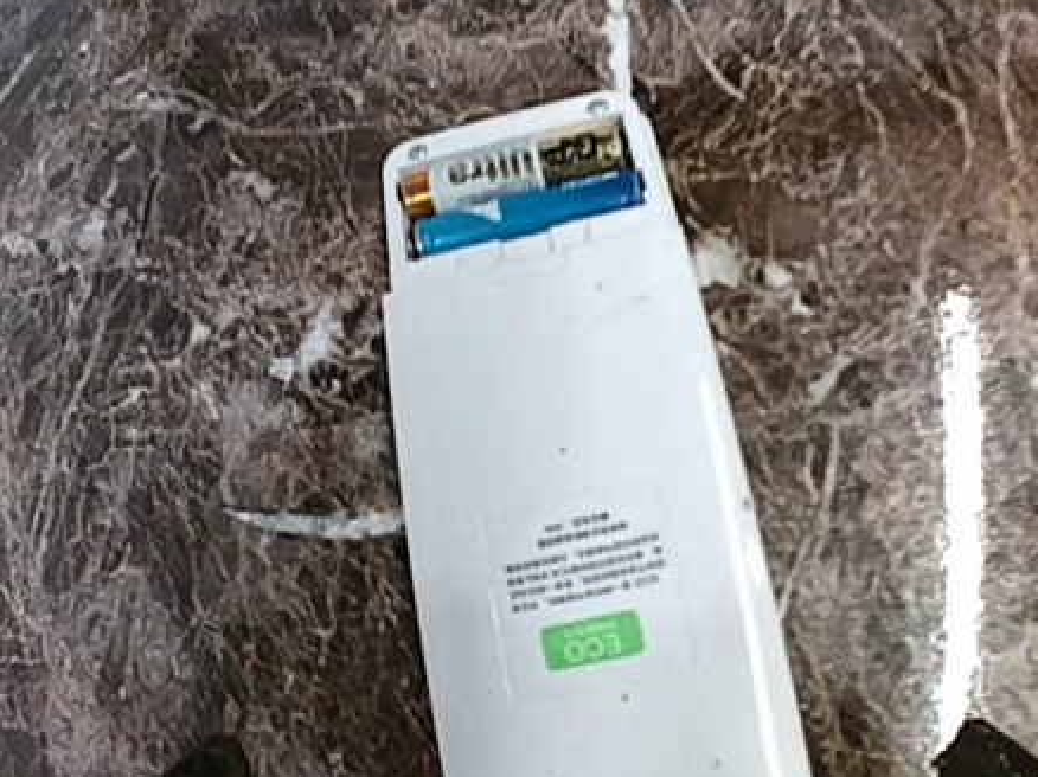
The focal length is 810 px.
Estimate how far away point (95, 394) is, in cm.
16.4
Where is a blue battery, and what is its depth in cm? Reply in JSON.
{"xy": [515, 216], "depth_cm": 14.4}
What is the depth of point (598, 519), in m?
0.121
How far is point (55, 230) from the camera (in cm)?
18.4
